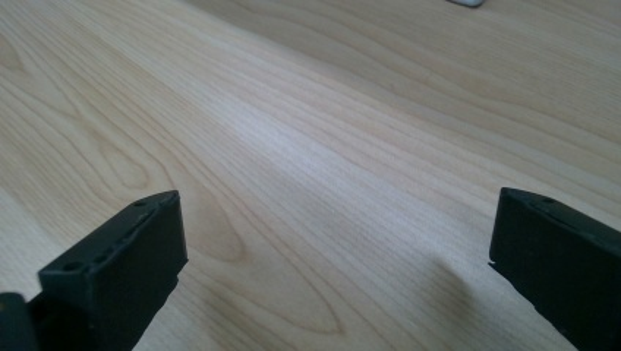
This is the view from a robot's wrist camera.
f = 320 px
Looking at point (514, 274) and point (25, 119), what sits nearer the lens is point (514, 274).
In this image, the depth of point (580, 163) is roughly thirteen centimetres.
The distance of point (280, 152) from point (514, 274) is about nine centimetres.
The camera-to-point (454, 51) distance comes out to seventeen centimetres.
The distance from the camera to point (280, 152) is fourteen centimetres.
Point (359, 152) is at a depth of fourteen centimetres.
